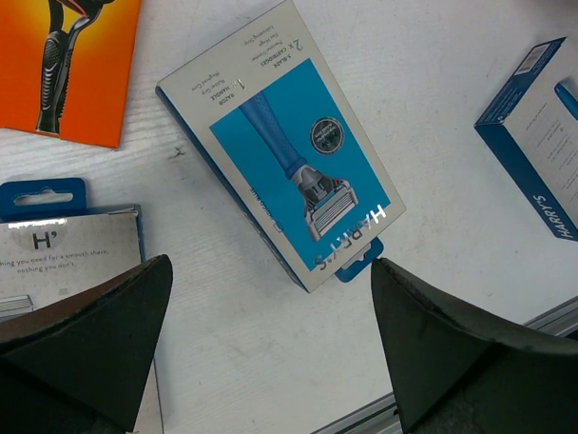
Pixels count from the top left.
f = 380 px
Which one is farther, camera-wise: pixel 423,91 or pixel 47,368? Pixel 423,91
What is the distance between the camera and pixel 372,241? 13in
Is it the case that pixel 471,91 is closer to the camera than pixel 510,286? Yes
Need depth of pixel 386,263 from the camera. 5in
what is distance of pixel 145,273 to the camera 5in
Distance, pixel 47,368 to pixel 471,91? 16in
